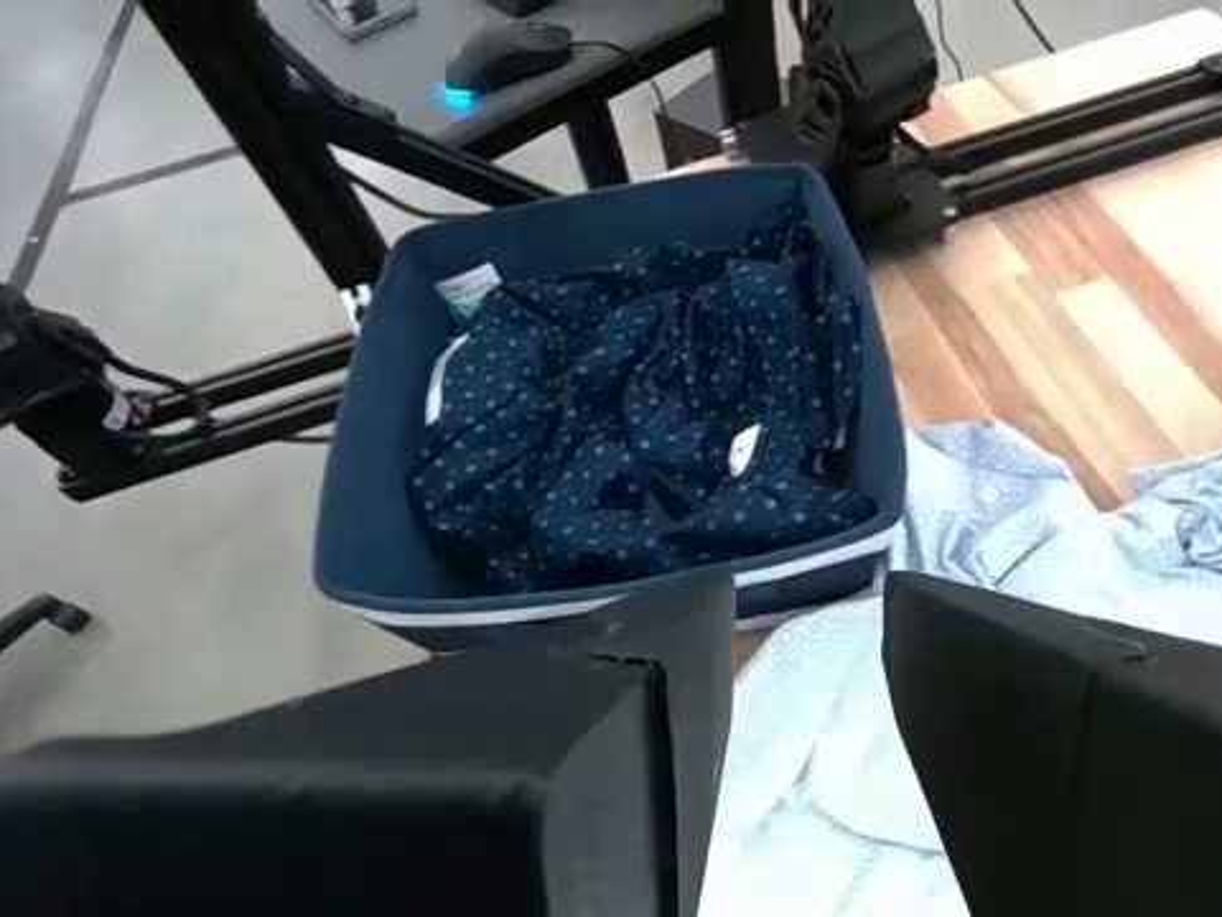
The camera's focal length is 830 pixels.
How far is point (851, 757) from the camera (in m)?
0.423
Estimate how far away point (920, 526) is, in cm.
46.9
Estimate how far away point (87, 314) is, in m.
2.237
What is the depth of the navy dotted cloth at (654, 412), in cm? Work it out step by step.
Physical size ≈ 26.2 cm
Edge pixels: (410, 477), (858, 358)
Apparent size = √((858 − 410)² + (477 − 358)²) = 464 px
Distance = focal length × physical size ÷ apparent size = 830 × 26.2 ÷ 464 = 46.9 cm
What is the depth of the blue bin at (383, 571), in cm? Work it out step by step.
Physical size ≈ 29.4 cm
Edge pixels: (334, 432), (892, 382)
Apparent size = √((892 − 334)² + (432 − 382)²) = 560 px
Distance = focal length × physical size ÷ apparent size = 830 × 29.4 ÷ 560 = 43.6 cm
